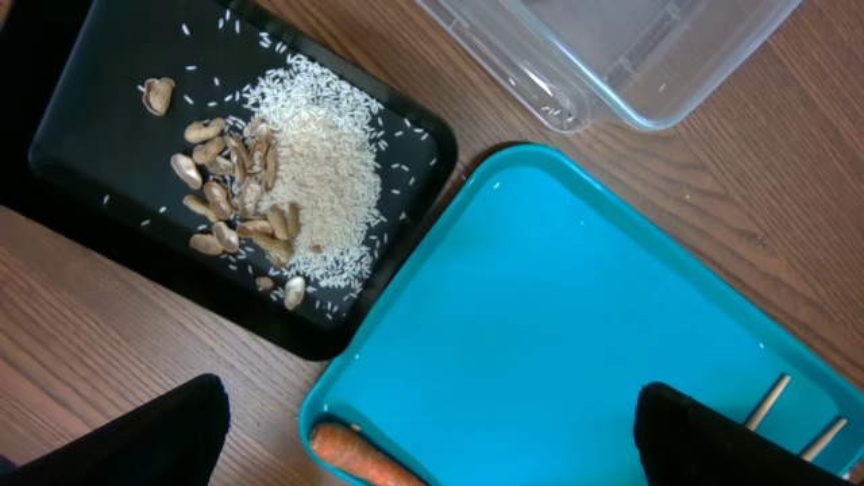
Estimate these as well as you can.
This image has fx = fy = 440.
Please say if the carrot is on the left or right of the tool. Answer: left
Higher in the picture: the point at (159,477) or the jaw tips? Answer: the jaw tips
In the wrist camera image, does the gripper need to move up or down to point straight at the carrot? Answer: down
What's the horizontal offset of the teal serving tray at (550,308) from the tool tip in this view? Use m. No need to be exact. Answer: 0.09 m right
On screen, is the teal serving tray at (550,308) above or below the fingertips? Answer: above
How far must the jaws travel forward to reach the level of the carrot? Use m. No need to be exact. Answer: 0.16 m
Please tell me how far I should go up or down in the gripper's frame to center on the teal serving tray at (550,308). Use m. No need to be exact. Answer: 0.12 m down
